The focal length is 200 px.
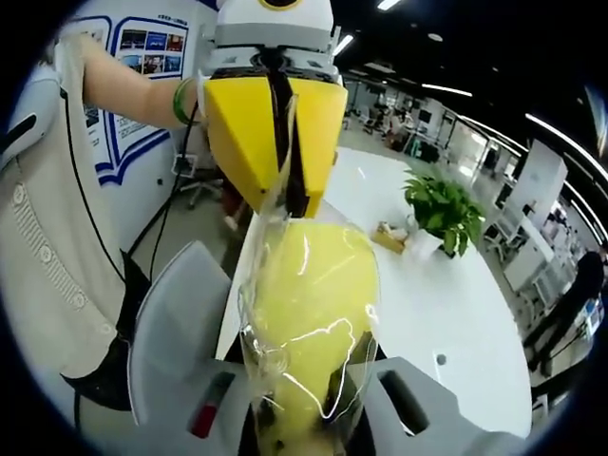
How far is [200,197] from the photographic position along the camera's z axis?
2109mm

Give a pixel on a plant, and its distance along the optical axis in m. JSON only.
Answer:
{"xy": [444, 214], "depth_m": 0.547}

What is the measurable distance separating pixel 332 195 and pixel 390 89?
5.841 metres

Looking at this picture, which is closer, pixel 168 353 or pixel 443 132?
pixel 168 353

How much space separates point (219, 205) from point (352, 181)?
5.000 ft

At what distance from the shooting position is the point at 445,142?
4.557 meters

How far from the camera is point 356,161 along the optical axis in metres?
1.436

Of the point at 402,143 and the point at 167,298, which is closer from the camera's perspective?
the point at 167,298

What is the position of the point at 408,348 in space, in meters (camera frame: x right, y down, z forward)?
(0.281, 0.341, 0.421)

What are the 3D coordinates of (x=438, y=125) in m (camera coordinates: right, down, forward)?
(3.903, -2.904, 4.428)

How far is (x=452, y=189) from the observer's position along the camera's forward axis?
52.9 cm

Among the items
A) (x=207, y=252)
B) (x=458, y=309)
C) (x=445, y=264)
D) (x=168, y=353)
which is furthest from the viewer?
(x=445, y=264)

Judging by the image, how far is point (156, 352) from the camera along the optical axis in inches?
9.53

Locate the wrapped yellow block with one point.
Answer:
(309,323)

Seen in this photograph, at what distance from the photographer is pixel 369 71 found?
447.5 centimetres

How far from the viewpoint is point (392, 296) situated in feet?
1.828

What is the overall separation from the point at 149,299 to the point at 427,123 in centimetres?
654.3

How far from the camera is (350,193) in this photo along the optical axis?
3.340 ft

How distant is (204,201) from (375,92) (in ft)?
18.600
